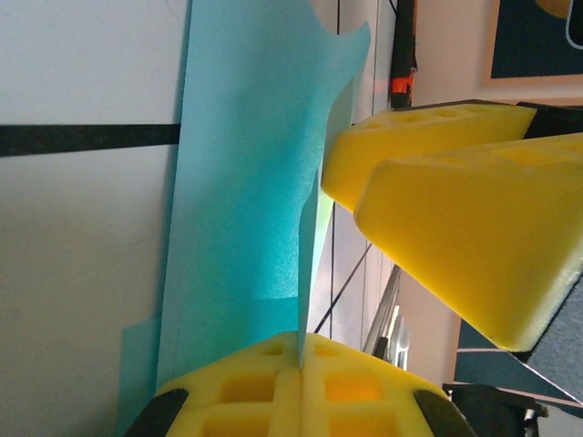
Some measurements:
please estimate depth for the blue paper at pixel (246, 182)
Estimated at 9.9 cm.

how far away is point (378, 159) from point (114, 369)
7.3 cm

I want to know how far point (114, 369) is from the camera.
That's 6.5 cm.

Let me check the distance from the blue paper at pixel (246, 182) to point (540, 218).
Just about 6.8 cm.

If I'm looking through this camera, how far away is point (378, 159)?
Looks like 9.0 cm.

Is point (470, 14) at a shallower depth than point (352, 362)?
nope

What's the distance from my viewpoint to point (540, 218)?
Somewhere near 5.7 cm.

